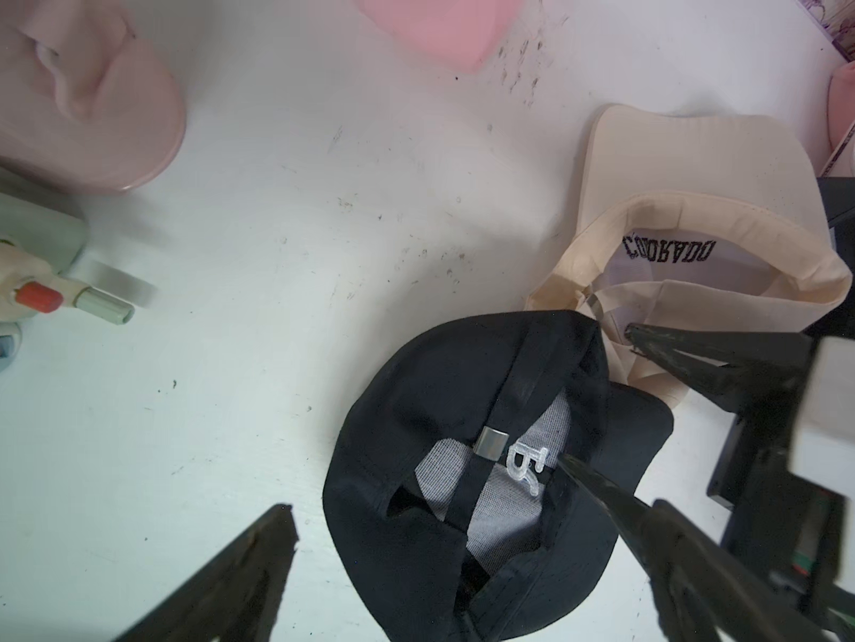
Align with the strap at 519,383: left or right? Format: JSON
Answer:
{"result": "right"}
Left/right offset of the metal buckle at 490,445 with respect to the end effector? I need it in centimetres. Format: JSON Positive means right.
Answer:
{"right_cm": 1.1}
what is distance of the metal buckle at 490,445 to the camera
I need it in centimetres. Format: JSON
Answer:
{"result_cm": 21.2}
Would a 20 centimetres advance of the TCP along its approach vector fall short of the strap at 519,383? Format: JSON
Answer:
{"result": false}
